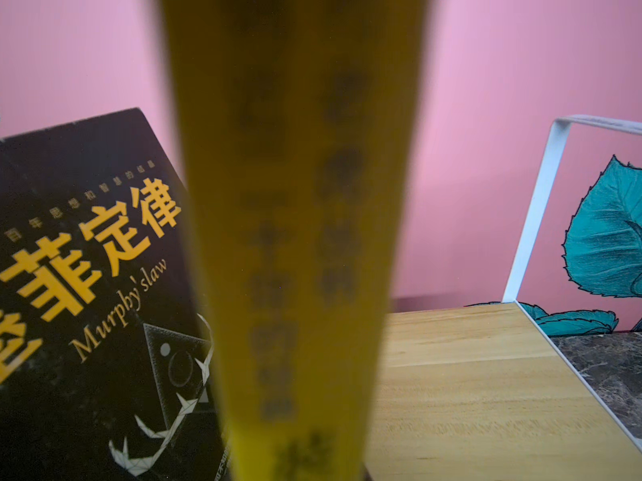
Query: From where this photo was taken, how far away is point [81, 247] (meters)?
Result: 0.101 m
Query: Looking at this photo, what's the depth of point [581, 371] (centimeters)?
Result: 42.6 cm
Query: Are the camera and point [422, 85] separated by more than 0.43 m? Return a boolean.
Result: false
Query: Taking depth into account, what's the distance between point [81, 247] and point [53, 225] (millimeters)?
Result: 12 mm
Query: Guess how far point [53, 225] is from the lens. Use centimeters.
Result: 9.3 cm
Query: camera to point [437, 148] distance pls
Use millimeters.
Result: 364 mm
